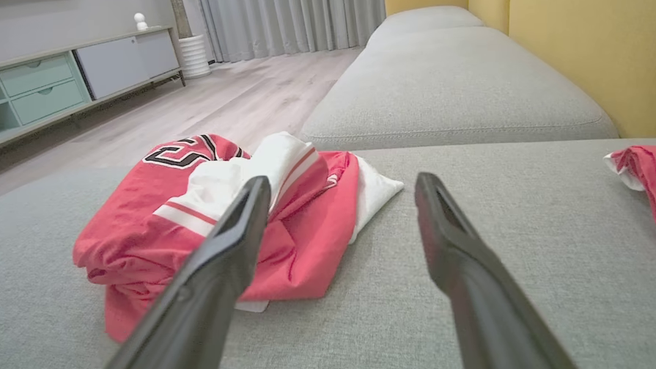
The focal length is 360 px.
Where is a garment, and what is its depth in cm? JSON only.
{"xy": [163, 210], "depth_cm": 25.3}
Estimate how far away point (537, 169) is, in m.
0.380
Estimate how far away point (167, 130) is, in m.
1.985
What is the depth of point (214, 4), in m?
3.756
